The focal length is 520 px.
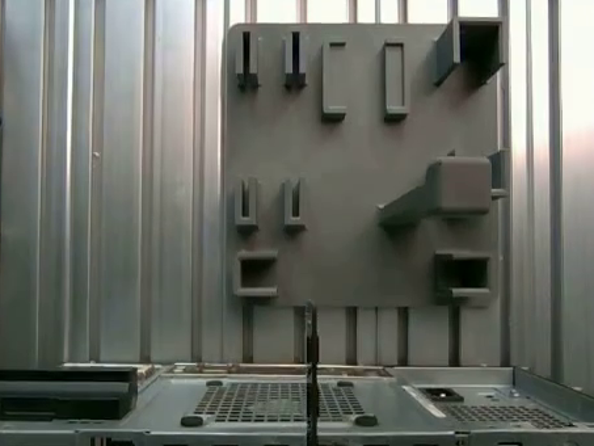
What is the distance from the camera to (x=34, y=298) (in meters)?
0.389

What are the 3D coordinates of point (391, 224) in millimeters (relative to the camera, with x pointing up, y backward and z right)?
(-2, -398, 71)

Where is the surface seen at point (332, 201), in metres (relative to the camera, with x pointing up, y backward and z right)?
(0.016, -0.398, 0.026)

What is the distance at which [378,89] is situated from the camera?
40.6 cm

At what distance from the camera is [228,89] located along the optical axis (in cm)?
40.4

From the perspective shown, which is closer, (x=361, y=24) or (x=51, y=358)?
(x=51, y=358)

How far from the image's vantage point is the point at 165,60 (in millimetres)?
410

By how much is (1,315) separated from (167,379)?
6.19 inches

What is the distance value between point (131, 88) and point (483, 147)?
274 mm

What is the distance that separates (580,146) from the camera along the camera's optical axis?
41.5 centimetres

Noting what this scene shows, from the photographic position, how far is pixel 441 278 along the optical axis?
38.4 cm

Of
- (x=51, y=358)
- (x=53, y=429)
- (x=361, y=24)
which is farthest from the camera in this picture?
(x=361, y=24)

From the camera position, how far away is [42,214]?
1.298 ft

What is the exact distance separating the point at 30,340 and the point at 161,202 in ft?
0.482

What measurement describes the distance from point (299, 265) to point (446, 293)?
4.25 inches

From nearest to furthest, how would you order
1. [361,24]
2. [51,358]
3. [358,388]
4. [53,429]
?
[53,429], [358,388], [51,358], [361,24]

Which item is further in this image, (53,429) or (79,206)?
(79,206)

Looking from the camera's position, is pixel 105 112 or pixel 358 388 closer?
pixel 358 388

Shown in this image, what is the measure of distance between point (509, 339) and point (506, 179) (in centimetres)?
12.4

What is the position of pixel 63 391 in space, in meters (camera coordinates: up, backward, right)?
(-0.083, -0.245, -0.115)

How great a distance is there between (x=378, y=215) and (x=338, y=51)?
0.126 metres

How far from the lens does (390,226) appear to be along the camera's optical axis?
398mm

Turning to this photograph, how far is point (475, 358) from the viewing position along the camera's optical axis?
1.295 ft
